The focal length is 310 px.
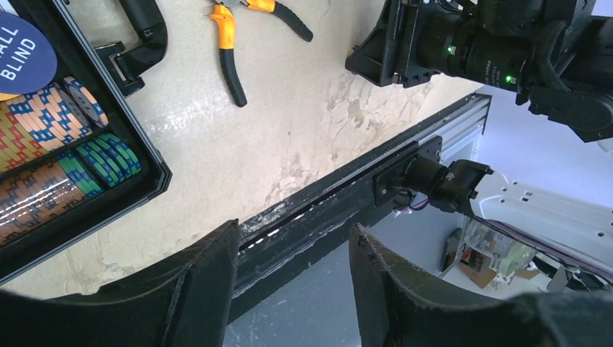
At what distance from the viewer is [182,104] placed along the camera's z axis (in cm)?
29.6

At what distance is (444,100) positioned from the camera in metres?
0.60

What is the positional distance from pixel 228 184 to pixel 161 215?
78 millimetres

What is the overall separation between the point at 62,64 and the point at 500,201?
0.51m

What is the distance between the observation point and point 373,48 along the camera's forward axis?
0.36m

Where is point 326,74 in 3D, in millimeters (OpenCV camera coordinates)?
(19, -128, 393)

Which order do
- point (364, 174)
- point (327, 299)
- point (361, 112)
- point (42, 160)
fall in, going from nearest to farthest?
point (42, 160) < point (361, 112) < point (364, 174) < point (327, 299)

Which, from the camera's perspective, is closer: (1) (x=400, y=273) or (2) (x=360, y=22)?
(1) (x=400, y=273)

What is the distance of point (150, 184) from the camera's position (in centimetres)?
26.0

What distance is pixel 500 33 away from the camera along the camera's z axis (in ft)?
0.80

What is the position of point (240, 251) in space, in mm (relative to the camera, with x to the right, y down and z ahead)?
(-95, 101, 415)

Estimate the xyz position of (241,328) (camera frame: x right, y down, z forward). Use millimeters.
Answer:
(-106, 232, 471)

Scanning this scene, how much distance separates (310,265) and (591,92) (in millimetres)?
419

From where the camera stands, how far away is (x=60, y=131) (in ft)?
0.68

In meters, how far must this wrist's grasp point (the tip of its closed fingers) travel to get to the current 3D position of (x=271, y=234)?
0.30

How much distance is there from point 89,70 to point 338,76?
0.28 m

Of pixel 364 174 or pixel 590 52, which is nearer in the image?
pixel 590 52

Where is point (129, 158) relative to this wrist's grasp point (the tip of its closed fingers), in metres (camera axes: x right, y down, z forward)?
(-0.134, -0.038, 0.093)

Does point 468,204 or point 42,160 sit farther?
point 468,204

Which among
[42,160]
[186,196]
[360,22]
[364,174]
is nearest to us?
[42,160]

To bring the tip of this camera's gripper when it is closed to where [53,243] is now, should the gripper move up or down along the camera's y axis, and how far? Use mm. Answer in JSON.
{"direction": "down", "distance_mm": 26}

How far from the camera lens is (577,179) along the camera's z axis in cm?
63.9

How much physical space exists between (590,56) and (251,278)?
0.43 m

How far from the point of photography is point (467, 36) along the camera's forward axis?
0.915ft

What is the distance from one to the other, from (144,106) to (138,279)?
24.0 cm

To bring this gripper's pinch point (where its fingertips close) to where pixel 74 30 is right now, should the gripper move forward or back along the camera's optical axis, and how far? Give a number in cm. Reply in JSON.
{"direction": "forward", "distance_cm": 4.0}

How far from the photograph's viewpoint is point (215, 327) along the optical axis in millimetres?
107
